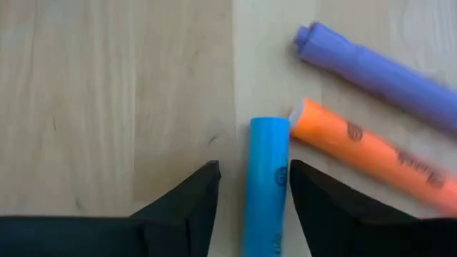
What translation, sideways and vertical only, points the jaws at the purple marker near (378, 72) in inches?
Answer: 2.1 to the right and 1.7 up
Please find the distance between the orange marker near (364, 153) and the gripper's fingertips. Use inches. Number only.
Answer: 1.9
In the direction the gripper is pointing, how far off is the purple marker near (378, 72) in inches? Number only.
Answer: 0.2
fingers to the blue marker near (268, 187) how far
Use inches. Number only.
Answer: 0.6
